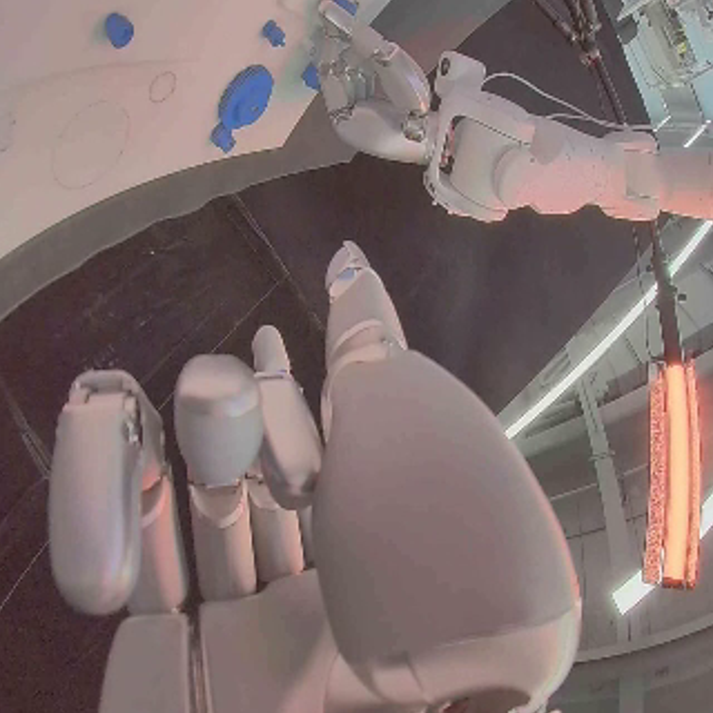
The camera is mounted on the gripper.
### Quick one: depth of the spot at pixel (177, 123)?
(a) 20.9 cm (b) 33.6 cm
(a) 20.9 cm

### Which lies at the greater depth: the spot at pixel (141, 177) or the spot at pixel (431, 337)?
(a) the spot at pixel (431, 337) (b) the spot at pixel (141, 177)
(a) the spot at pixel (431, 337)

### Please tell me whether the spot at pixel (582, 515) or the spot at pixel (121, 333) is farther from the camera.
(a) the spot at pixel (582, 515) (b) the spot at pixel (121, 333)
(a) the spot at pixel (582, 515)

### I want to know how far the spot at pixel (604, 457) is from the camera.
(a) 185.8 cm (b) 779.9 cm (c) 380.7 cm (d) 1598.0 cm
(a) 185.8 cm

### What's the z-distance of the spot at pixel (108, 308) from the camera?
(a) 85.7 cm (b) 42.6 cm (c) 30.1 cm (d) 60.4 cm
(d) 60.4 cm

